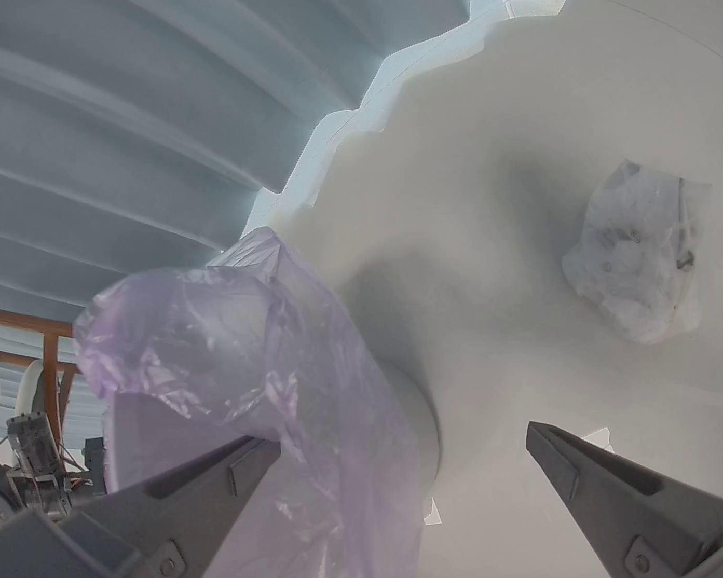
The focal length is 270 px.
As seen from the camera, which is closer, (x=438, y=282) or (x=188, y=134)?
(x=438, y=282)

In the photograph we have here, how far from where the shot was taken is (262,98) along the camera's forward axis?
0.425 metres

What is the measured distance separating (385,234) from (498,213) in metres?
0.144

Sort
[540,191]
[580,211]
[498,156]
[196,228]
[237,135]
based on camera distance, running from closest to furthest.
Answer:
[580,211] → [540,191] → [498,156] → [237,135] → [196,228]

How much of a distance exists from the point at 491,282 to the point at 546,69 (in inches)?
11.41

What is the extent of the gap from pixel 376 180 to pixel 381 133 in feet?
0.327

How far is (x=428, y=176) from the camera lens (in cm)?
31.4

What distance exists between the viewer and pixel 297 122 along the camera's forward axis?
18.99 inches

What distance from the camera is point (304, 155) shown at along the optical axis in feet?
1.718

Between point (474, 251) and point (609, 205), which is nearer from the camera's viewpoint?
point (609, 205)

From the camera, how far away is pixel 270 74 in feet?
1.292

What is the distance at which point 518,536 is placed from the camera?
0.149 metres

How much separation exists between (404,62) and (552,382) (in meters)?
0.559

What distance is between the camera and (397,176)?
1.158 ft

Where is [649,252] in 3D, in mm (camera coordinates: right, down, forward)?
(162, -24, 99)

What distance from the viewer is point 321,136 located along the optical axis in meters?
0.518

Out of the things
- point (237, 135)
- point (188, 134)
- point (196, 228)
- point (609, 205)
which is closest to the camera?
point (609, 205)

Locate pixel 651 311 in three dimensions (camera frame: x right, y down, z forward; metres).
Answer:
(0.176, 0.012, 0.105)

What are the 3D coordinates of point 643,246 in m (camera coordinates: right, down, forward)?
(0.161, -0.028, 0.102)

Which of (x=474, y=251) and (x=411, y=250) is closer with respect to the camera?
(x=474, y=251)

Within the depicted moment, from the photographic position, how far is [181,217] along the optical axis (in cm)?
51.3

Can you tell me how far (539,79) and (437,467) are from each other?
17.93 inches

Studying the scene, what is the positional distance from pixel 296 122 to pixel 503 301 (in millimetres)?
500
